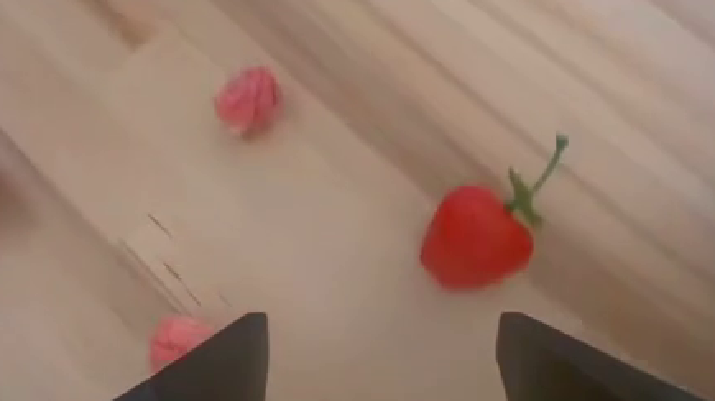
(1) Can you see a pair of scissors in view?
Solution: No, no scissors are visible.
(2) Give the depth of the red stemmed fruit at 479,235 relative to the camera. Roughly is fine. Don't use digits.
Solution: twenty centimetres
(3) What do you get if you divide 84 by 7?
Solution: 84 divided by 7 is 12.
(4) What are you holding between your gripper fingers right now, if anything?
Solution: There is nothing held between my gripper fingers.
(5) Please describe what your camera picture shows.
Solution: A red strawberry with a green stem and two small pinkish-red round objects lie on a pale wooden surface, with two dark gripper fingers at the bottom edge.
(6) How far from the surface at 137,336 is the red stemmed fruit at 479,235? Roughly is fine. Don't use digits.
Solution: fifteen centimetres
